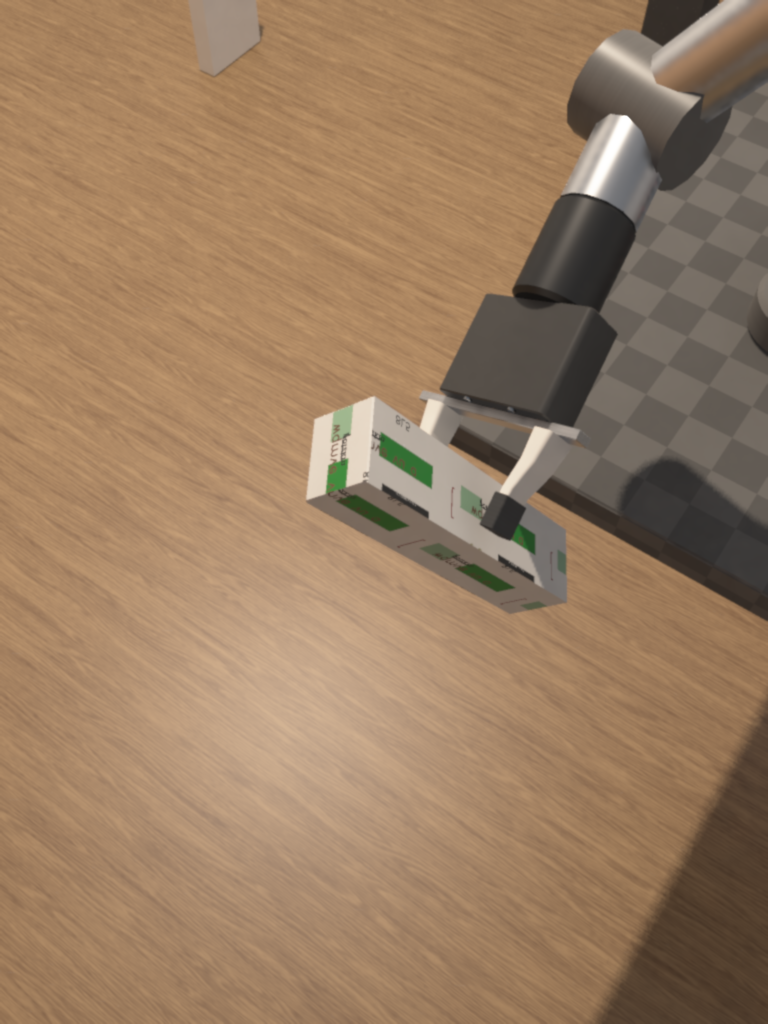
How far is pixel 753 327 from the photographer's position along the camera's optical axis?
792mm

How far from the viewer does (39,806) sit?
4.571 ft

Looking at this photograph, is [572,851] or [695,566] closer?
[695,566]

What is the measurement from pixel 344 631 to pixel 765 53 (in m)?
1.129

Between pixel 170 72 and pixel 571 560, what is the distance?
4.817ft

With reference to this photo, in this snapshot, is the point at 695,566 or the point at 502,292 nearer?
the point at 695,566

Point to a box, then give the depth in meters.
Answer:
[431,507], 0.516 meters

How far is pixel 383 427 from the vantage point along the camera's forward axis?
49.9 centimetres

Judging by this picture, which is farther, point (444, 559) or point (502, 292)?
point (502, 292)

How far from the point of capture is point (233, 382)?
5.882 ft

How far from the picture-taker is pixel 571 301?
1.804 ft

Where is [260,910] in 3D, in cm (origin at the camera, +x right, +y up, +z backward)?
(-16.1, -52.0, -132.3)

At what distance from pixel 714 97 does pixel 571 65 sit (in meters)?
1.925

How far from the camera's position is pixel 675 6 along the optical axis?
2.145 m

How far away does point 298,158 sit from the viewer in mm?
2112

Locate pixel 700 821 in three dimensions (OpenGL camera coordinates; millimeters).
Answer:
(433, -423, -1386)

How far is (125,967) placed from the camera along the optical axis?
128.5 centimetres

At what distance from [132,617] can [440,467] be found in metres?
1.112
